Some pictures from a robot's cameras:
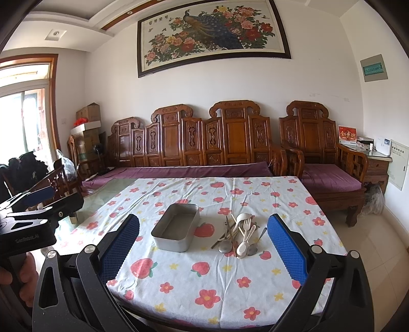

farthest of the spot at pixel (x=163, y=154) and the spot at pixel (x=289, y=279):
The spot at pixel (x=163, y=154)
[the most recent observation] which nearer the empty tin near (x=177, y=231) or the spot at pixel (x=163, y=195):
The empty tin near (x=177, y=231)
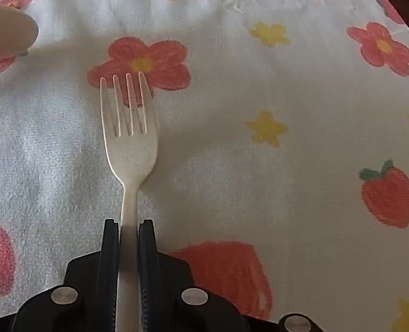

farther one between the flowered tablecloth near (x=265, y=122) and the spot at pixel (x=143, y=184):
The flowered tablecloth near (x=265, y=122)
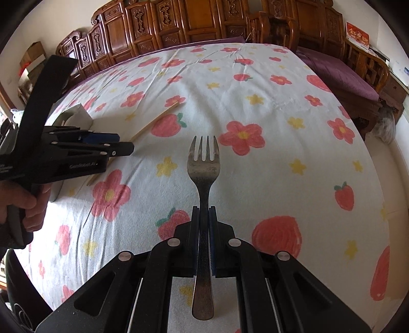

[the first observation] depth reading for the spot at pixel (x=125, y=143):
6 feet
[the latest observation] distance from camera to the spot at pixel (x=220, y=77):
1 foot
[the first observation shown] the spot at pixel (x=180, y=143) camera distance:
6 feet
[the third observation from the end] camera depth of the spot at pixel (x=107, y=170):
6 feet
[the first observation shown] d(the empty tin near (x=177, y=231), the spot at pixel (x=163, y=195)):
1 foot
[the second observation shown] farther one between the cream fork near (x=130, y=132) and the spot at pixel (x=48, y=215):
The cream fork near (x=130, y=132)
